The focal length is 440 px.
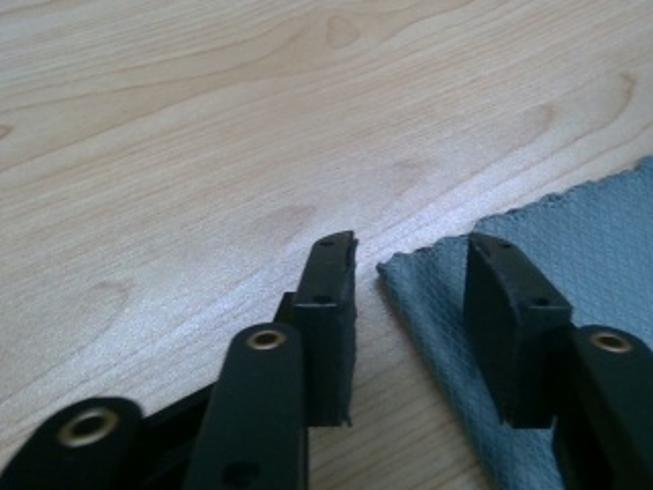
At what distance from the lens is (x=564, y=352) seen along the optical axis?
0.07 m

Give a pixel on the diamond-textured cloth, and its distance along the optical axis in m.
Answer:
[649, 266], 0.111 m

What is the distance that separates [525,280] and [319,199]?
0.07 metres

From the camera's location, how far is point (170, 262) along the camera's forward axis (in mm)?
119

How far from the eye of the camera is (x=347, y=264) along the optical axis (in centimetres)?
8.7

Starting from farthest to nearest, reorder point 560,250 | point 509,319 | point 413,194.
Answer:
point 413,194 > point 560,250 > point 509,319

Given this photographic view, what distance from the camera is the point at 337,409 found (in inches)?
3.05

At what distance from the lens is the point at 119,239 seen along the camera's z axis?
0.12 meters

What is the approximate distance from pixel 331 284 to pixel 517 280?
1.26 inches

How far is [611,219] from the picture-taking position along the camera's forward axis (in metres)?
0.12

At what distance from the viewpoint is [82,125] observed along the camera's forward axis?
0.453 feet

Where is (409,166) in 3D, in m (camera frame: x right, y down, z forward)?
(0.024, -0.023, 0.128)

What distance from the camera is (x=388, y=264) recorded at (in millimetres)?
106

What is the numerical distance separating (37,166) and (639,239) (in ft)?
0.56

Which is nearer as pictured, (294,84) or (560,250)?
(560,250)

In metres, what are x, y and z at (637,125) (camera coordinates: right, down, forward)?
(0.098, -0.038, 0.130)

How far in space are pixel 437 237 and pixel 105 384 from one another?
8.9 cm

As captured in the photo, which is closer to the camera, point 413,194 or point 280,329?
point 280,329
